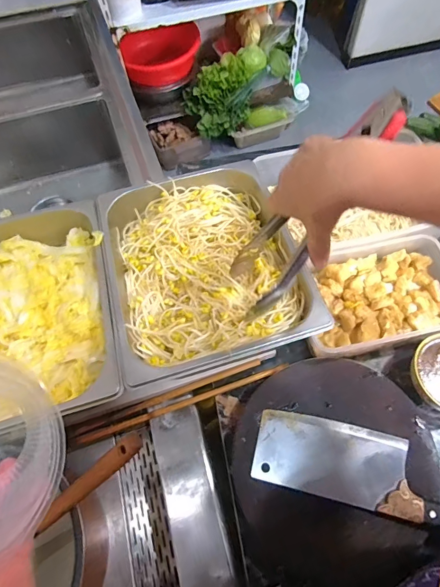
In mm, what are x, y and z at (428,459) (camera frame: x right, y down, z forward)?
(259, 205, 459)

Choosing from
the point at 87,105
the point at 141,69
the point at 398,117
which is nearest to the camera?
the point at 398,117

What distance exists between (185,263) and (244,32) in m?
1.686

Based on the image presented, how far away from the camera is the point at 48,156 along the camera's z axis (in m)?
1.012

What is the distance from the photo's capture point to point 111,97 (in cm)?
88.4

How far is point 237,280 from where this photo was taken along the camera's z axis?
1.745 feet

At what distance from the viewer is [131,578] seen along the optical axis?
0.481 meters

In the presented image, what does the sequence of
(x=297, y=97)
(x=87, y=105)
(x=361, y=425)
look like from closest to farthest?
(x=361, y=425) < (x=87, y=105) < (x=297, y=97)

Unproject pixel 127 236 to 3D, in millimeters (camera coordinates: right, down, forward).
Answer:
(-152, -94, 602)

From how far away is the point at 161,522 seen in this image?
51.0 cm

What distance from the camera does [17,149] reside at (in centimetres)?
98.1

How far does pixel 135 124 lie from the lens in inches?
32.16

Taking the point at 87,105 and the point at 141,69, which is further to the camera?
the point at 141,69

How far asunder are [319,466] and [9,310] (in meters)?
0.474

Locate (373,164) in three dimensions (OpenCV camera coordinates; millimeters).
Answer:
(108, -91, 251)

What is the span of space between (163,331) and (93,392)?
0.361 ft

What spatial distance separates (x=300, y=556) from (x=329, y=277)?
1.161 ft

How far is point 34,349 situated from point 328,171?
1.447ft

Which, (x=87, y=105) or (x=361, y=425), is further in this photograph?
(x=87, y=105)

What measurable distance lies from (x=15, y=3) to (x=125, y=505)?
175.6cm

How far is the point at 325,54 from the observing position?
7.719 feet

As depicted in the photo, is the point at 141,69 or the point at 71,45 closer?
the point at 71,45

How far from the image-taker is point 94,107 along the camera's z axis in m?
0.990
